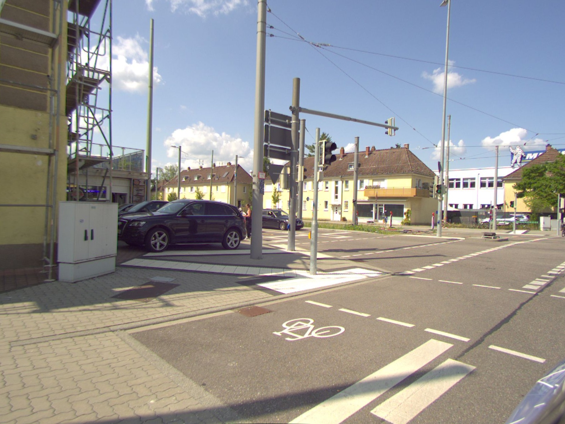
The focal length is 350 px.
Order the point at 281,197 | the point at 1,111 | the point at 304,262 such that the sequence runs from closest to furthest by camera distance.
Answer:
the point at 1,111, the point at 304,262, the point at 281,197

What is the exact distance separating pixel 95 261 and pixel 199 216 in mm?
4795

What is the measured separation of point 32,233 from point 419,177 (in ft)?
148

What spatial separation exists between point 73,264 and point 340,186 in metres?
47.3

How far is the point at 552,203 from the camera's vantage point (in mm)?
38665

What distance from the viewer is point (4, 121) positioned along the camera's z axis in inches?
261

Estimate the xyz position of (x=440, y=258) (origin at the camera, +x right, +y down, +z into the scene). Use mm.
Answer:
(5375, 1506, 12182)

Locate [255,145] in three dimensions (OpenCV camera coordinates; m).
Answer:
(-0.81, -1.93, 10.46)

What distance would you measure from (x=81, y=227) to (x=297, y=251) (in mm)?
7798

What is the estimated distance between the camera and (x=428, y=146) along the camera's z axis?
2335 cm

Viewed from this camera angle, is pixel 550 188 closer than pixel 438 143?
No

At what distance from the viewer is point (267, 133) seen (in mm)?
12846

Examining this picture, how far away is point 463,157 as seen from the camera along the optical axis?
28394 millimetres

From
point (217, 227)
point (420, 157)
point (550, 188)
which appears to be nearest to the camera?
point (217, 227)

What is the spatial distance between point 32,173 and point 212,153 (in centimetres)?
6127

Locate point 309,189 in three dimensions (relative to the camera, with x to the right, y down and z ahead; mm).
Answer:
(4312, -3348, 55644)

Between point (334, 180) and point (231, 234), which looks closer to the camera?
point (231, 234)

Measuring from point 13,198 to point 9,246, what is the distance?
36.1 inches

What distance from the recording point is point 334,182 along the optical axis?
172 ft

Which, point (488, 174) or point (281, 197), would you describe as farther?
point (488, 174)

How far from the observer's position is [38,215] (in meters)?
7.06

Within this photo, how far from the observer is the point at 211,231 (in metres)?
11.6

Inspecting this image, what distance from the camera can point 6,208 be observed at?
671 cm
